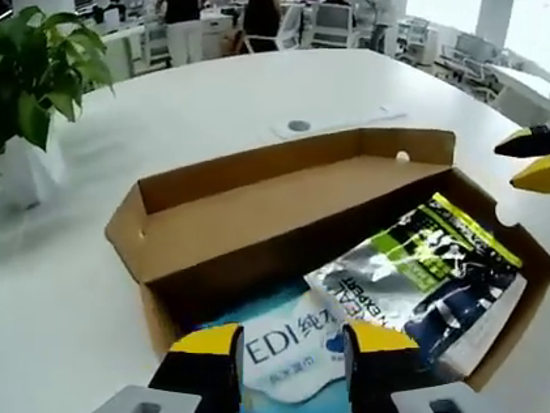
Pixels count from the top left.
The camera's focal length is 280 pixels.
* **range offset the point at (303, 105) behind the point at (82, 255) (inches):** 10.4
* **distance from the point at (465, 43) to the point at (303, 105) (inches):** 167.7
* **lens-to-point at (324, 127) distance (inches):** 18.2
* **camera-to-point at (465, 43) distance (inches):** 112.3
